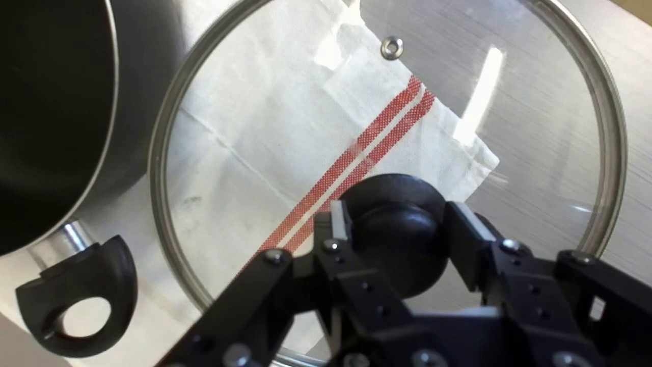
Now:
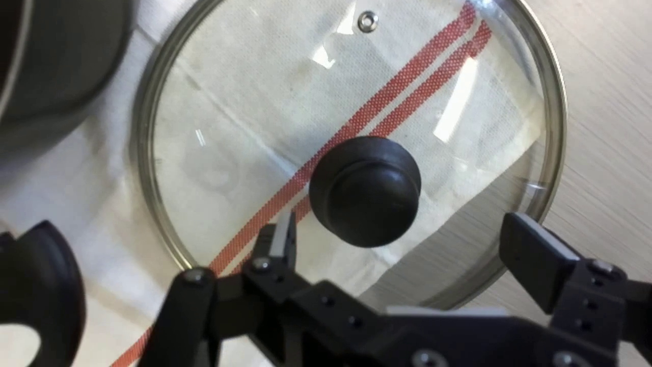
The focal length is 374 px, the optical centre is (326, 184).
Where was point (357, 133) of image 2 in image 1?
[339, 176]
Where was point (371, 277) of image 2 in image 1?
hidden
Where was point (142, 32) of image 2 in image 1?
[187, 112]
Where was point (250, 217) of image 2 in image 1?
[263, 241]
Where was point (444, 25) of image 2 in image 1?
[396, 94]
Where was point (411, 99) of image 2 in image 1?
[378, 149]
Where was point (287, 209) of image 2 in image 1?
[289, 234]
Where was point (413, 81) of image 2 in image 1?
[377, 135]
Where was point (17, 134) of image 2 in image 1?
[106, 183]
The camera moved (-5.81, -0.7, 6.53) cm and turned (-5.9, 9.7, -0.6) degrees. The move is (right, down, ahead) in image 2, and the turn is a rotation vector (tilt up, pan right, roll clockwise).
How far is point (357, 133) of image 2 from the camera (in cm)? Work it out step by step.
Same point in image 1: (339, 176)
Lens distortion: small
Without the rotation = (339, 176) rotated by (5.9, -9.7, 0.6) degrees = (275, 137)
Parallax in x = 275 - 357 = -82 px
Pixels from centre = 275 - 326 = -51 px
Depth = (focal length * move right - pixels from centre * move ahead) / parallax = (374 * (-5.81) - (-51) * 6.53) / (-82) = (-2172.94 - (-333.03)) / (-82) = -1839.91 / (-82) = 22.4 cm
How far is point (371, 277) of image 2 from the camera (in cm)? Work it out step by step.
Same point in image 1: hidden, so can't triangulate
Depth by eye ≈ 26.1 cm
